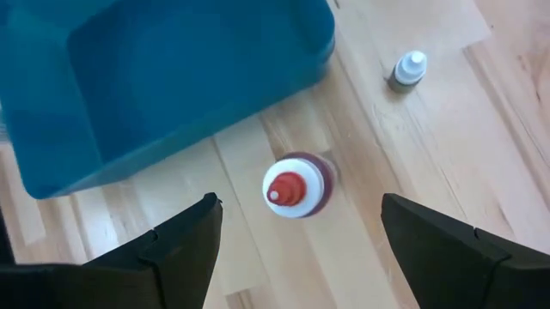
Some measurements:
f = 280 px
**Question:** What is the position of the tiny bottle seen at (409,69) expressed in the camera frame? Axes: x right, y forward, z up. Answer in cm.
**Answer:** 8.0, 16.6, 5.2

